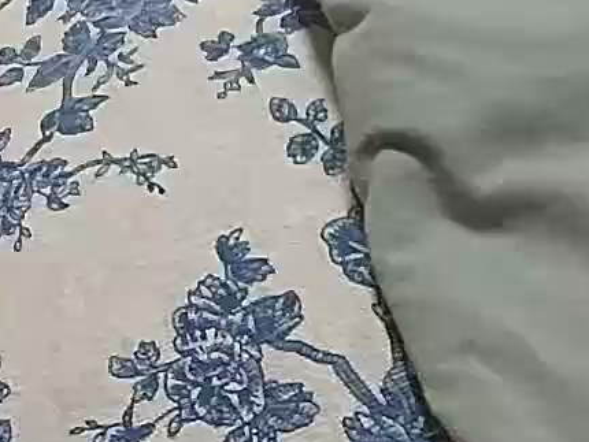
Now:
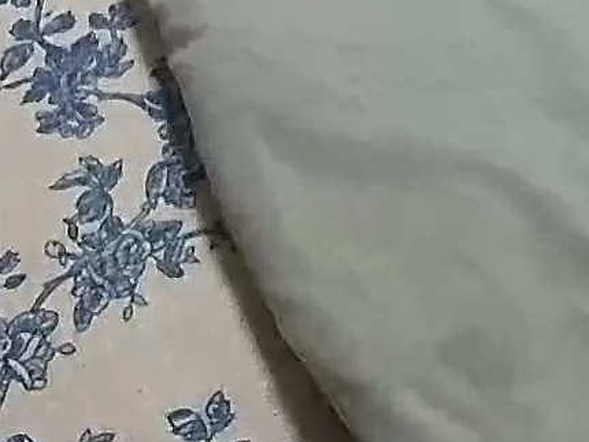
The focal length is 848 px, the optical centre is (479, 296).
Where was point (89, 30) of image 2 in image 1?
out of view
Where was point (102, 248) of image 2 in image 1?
out of view
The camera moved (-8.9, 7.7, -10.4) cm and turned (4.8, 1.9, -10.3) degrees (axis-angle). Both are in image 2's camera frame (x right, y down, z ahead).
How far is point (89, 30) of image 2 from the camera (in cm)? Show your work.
In image 1: out of view, so can't triangulate
Depth: about 21.8 cm
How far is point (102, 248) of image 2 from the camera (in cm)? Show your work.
In image 1: out of view, so can't triangulate
Depth: about 16.3 cm
